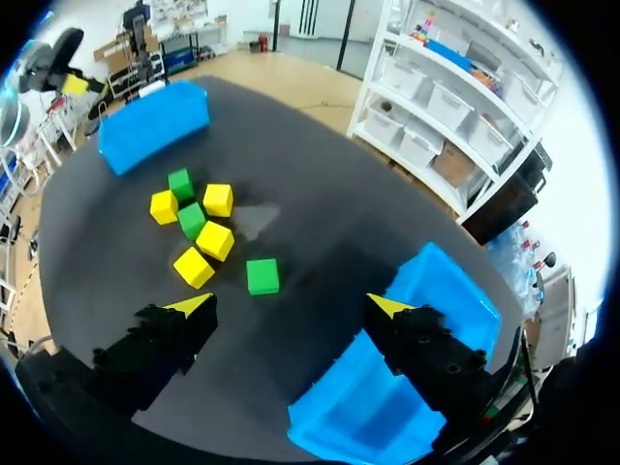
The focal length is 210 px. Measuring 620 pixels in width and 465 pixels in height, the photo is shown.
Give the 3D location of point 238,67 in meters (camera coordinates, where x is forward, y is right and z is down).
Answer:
(2.277, -0.875, -2.367)

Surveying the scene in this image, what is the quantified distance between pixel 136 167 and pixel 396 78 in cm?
140.8

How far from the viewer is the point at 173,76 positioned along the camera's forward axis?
221.2cm

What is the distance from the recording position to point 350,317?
0.675 feet

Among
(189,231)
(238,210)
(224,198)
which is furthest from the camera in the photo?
(238,210)

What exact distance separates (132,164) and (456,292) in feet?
1.755

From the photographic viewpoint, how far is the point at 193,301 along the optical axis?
0.282 ft

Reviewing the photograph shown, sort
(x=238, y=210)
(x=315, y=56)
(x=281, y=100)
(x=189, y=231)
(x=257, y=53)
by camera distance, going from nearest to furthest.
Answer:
(x=189, y=231)
(x=238, y=210)
(x=281, y=100)
(x=315, y=56)
(x=257, y=53)

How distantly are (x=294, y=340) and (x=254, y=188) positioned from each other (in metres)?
0.203

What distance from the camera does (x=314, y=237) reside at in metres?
0.251

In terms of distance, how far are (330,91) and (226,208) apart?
2340 millimetres

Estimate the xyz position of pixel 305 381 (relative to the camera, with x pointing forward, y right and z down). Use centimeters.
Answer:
(16.6, 0.8, 16.0)

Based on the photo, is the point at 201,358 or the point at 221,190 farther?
the point at 221,190

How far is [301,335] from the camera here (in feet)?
0.630

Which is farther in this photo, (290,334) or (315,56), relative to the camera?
(315,56)

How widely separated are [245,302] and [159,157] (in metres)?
0.303

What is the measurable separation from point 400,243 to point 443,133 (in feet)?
3.765

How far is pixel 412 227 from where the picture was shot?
0.276 metres

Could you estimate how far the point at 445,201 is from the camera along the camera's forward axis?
1256mm

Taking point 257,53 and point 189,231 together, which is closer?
point 189,231

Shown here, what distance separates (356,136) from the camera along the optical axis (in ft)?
4.841

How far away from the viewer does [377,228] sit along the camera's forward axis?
0.878 ft

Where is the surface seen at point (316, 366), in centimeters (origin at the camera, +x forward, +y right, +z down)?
(17.5, 1.9, 14.6)
